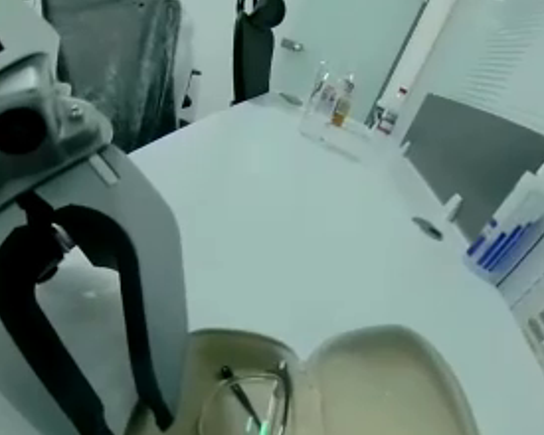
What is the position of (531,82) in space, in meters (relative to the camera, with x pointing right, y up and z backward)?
(0.575, 0.353, -0.553)

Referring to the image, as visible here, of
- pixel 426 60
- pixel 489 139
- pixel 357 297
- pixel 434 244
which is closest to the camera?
pixel 357 297

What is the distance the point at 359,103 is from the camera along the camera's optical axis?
7.958 feet

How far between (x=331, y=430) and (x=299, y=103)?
1.293m

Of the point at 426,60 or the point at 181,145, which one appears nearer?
the point at 181,145

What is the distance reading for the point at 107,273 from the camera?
0.215m

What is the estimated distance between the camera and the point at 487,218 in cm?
51.3

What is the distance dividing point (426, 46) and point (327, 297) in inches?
74.43

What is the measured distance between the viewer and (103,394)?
13.6cm

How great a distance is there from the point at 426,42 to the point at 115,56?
67.09 inches

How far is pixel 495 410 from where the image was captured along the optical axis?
19.4 centimetres

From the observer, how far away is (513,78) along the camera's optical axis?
2.063ft

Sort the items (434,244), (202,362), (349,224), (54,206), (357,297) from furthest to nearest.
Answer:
(434,244) > (349,224) > (357,297) > (202,362) > (54,206)

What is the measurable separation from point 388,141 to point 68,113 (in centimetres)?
128.2

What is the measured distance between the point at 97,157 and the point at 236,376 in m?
0.134

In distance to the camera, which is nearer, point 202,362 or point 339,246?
point 202,362

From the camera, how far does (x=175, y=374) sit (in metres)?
0.106

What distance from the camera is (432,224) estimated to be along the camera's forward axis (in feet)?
1.850

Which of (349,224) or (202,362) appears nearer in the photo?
(202,362)

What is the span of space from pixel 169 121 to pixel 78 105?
87.4 centimetres

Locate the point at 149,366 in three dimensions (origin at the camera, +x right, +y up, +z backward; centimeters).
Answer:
(-5.0, -5.6, -10.3)

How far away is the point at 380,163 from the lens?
0.844 metres

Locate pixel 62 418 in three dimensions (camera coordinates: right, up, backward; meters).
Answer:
(-0.080, -0.068, -0.081)
